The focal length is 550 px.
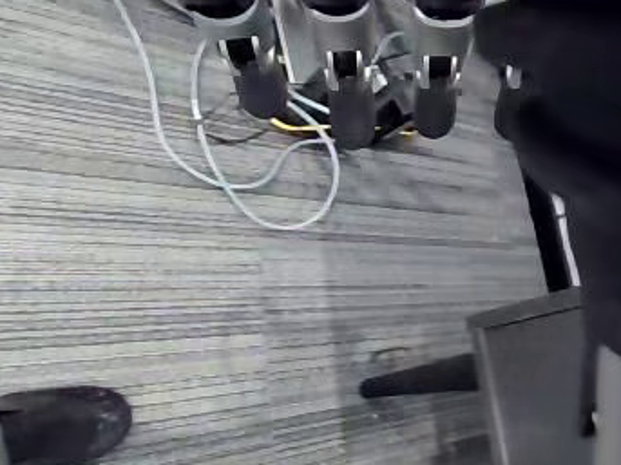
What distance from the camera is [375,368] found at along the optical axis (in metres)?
0.73

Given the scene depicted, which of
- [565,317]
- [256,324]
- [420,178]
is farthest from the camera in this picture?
[420,178]

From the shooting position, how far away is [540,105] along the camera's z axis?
63 mm

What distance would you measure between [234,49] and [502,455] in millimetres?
454

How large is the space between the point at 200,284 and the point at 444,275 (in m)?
0.37

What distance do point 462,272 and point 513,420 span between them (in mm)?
396

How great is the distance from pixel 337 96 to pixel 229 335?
19.92 inches

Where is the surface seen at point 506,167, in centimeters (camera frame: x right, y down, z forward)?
(36.0, -11.8, 95.4)

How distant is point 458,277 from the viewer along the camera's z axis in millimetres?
834

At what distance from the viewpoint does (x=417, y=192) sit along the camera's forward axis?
2.727 ft

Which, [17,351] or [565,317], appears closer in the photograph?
[565,317]

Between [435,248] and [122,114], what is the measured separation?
0.46 meters

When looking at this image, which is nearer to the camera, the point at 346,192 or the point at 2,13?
the point at 2,13

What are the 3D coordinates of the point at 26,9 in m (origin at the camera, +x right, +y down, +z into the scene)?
(-0.289, -0.232, 0.622)

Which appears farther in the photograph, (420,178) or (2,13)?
(420,178)

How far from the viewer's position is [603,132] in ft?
0.19

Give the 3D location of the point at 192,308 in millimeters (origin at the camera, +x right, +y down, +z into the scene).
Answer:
(-122, 82, 630)

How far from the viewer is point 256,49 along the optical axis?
0.484ft

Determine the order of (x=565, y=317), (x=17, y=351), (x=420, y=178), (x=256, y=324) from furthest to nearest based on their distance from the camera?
(x=420, y=178) → (x=256, y=324) → (x=17, y=351) → (x=565, y=317)

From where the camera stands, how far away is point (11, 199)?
22.68 inches

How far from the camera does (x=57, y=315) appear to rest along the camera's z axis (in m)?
0.57

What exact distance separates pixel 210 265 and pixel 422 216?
0.34 m

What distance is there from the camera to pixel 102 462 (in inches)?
22.04
